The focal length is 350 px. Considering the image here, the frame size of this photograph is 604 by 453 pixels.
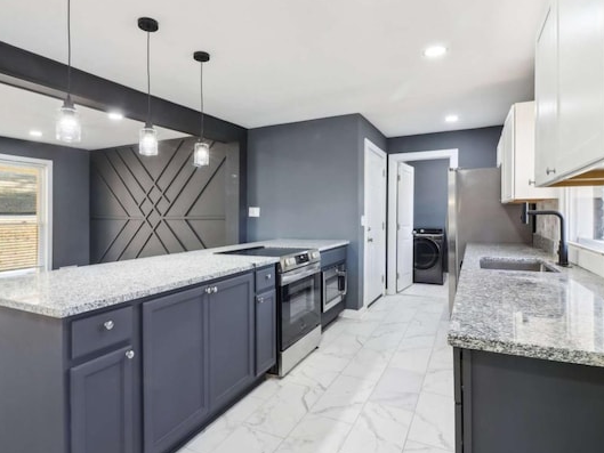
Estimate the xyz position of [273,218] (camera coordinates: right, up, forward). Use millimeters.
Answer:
(-368, 101, 4446)

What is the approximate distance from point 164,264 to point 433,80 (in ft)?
8.63

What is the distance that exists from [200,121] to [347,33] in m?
2.16

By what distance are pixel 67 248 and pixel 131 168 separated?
5.74ft

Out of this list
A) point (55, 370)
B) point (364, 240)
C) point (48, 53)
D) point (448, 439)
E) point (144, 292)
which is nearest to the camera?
point (55, 370)

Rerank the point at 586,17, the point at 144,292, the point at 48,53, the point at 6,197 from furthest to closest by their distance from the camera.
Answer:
the point at 6,197, the point at 48,53, the point at 144,292, the point at 586,17

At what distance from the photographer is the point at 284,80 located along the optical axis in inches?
118

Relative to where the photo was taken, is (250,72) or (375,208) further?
(375,208)

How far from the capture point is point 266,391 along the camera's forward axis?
8.04ft

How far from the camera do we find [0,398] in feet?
4.73

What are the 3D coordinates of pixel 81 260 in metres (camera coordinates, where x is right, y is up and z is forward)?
(-3.89, -0.60, 6.06)

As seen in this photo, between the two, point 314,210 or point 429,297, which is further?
point 429,297

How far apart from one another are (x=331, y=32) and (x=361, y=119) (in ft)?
6.17

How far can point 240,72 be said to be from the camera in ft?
9.29

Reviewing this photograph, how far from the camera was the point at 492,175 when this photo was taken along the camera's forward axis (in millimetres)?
3715

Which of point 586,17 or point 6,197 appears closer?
point 586,17

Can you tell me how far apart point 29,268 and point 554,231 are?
679 centimetres

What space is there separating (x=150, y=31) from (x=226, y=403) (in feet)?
7.70

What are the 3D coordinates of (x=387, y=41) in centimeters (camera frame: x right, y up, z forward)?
(57, 123, 237)

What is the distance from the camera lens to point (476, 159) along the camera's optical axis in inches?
183

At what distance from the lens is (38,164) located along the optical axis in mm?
5332

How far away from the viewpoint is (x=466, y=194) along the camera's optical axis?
382 centimetres

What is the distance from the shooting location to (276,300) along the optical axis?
2631 millimetres
